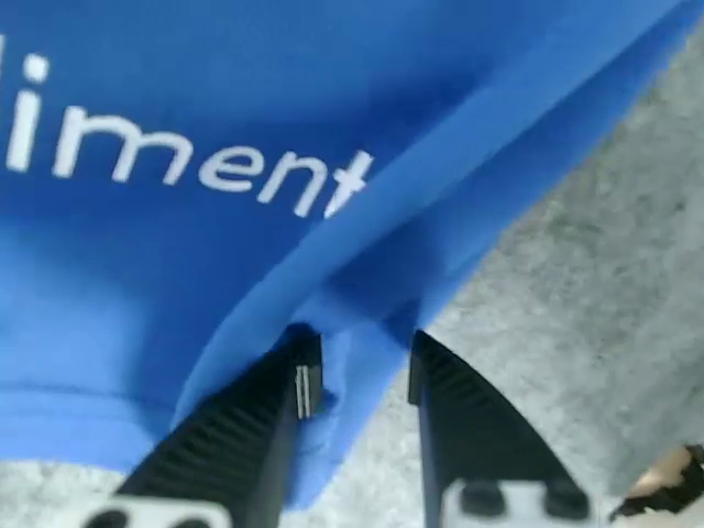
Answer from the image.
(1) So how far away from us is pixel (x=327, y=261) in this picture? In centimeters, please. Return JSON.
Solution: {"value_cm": 11.9}
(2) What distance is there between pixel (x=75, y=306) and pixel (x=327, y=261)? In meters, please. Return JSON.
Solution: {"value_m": 0.057}
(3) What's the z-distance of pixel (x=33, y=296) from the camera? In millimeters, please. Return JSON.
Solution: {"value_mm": 107}
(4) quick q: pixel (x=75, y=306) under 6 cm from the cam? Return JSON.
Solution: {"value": false}
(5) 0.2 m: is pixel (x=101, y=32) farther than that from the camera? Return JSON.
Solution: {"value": false}
